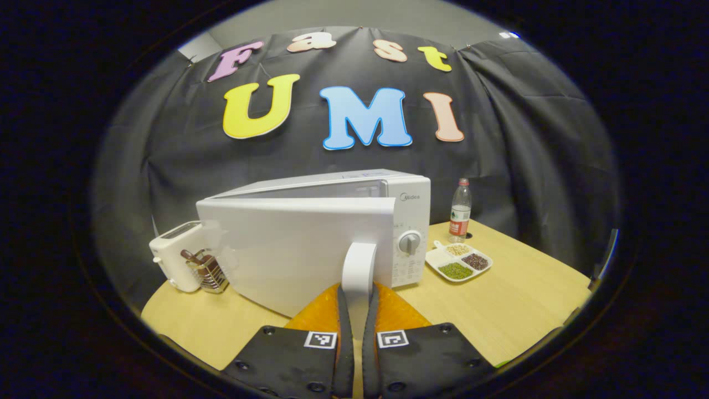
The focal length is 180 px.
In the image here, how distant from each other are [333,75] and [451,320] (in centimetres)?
97.5

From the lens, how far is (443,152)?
70.3cm

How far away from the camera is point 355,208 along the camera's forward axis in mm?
136

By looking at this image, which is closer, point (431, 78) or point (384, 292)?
point (384, 292)

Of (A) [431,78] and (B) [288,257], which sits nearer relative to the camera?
(B) [288,257]

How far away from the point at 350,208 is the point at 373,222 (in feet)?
0.070

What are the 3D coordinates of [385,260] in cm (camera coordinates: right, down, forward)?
(2.4, 5.4, 14.0)

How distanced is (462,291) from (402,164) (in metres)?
0.565

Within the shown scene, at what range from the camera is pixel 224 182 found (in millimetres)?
555

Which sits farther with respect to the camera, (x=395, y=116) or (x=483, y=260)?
(x=395, y=116)

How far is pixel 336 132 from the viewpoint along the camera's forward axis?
617 millimetres

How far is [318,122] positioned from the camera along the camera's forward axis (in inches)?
23.41

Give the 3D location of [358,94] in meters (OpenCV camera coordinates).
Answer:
(0.006, -0.508, 0.600)

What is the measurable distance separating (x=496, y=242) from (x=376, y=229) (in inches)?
23.38

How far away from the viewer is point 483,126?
70.7 cm

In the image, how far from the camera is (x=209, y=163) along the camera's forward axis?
20.39 inches

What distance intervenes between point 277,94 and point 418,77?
0.661m

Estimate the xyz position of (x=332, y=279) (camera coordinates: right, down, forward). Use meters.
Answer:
(-0.023, 0.082, 0.154)

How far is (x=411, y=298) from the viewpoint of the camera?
0.314 metres

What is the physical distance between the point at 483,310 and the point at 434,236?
0.391 meters

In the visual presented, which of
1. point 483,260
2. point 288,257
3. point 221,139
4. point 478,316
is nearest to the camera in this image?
point 288,257

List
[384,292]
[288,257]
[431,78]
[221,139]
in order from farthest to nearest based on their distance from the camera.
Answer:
[431,78], [221,139], [288,257], [384,292]

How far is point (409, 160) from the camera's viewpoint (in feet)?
2.270
